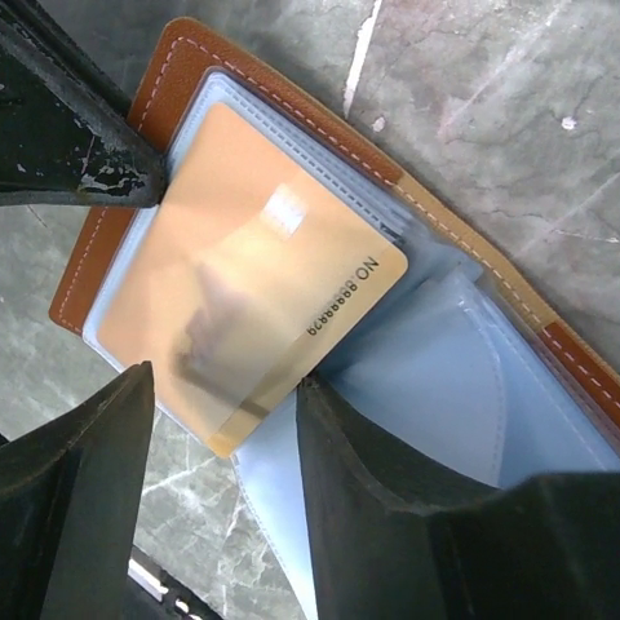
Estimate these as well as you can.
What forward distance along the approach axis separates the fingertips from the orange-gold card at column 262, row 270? About 0.8 centimetres
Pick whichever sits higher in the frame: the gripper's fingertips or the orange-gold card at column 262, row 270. The orange-gold card at column 262, row 270
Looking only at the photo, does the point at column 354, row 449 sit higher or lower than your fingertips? Lower
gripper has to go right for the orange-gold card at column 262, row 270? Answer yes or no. Yes
